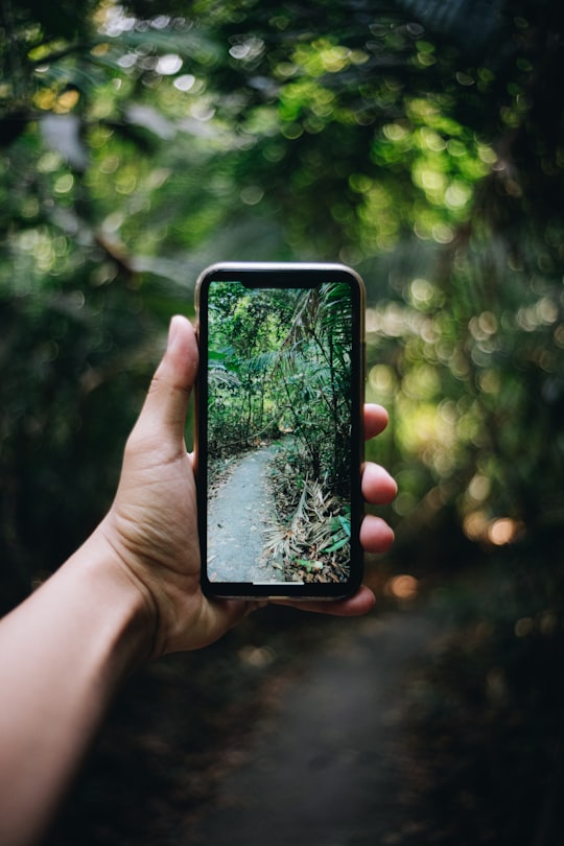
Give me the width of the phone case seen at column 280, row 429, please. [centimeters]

7.4 centimeters wide.

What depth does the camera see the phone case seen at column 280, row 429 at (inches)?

Somewhere near 16.9 inches.

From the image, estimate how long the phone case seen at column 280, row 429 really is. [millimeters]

close to 151 millimeters

